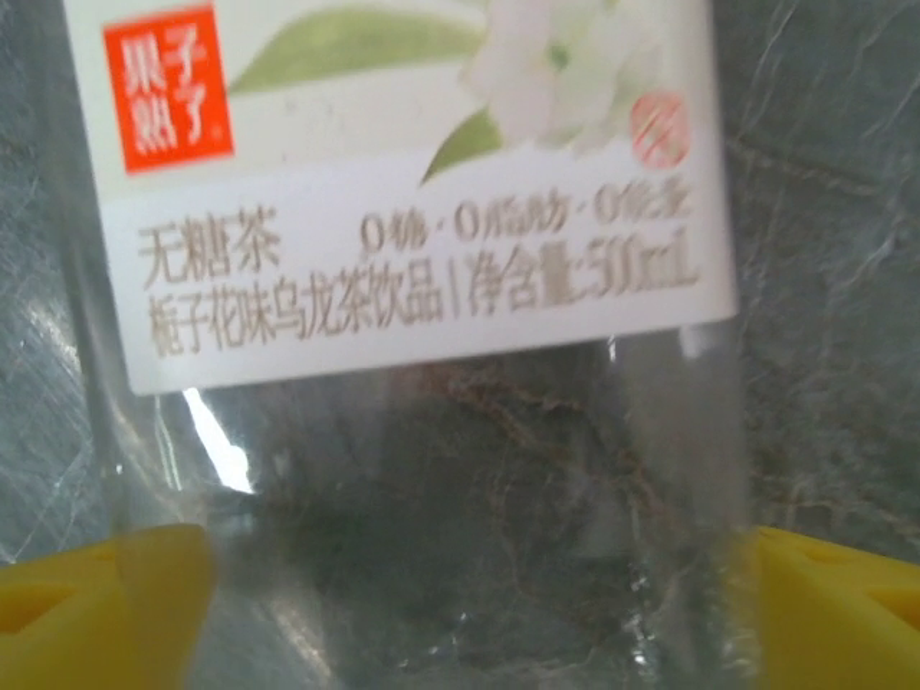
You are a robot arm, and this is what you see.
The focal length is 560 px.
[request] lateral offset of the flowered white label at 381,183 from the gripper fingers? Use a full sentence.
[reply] The sideways correction needed to align the end effector with the flowered white label at 381,183 is 8 mm to the left.
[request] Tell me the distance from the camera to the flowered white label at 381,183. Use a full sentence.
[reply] The flowered white label at 381,183 lies at roughly 52 mm from the camera.
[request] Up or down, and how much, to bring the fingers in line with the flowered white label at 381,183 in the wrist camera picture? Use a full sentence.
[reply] The up/down move of the end effector in its own frame that lines it up with the flowered white label at 381,183 is 63 mm up.
